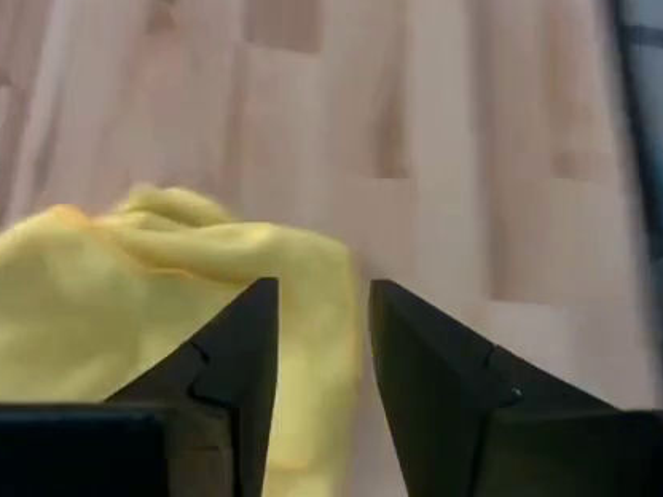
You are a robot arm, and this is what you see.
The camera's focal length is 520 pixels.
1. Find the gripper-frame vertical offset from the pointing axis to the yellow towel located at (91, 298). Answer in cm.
3.9 down
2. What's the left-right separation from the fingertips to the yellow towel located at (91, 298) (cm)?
8.2 left
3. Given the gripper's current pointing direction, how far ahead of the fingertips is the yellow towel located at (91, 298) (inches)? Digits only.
2.8
